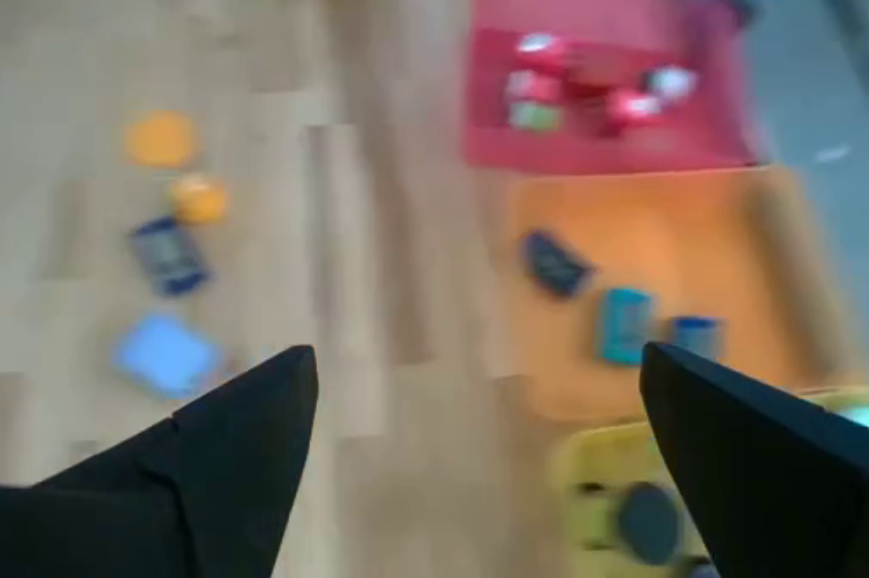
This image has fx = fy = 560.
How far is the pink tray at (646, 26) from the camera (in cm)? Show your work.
Real size ≈ 26.2 cm
Edge pixels: (468, 66), (743, 89)
Size in pixels = √((743 − 468)² + (89 − 66)²) = 276 px
Depth = focal length × real size / size in pixels = 560 × 26.2 / 276 = 53.2 cm
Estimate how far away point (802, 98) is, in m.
1.751
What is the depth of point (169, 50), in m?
0.528
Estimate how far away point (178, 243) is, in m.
0.446
